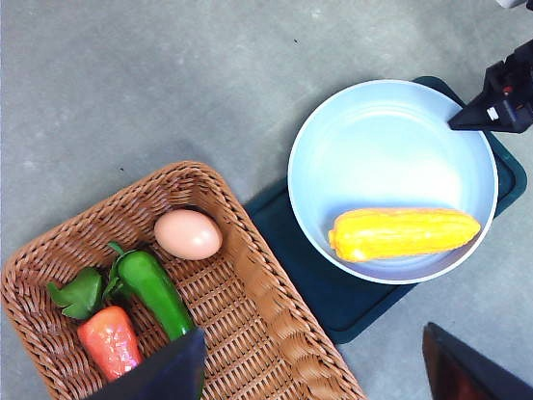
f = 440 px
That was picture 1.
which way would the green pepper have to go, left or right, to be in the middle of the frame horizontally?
right
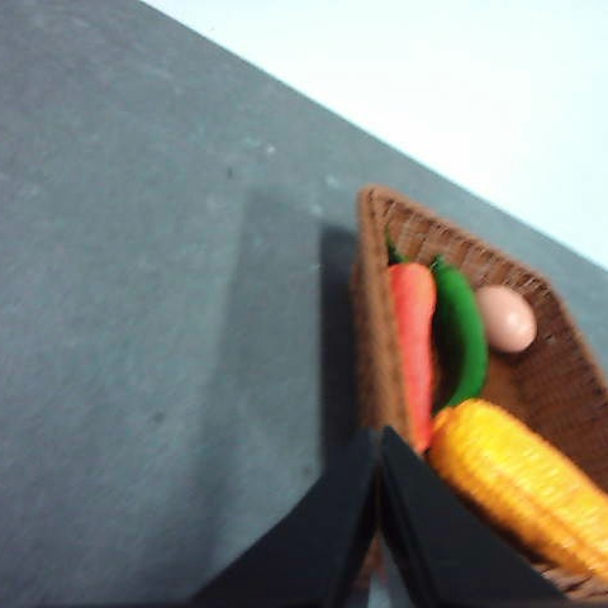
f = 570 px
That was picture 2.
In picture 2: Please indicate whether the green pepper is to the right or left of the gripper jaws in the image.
right
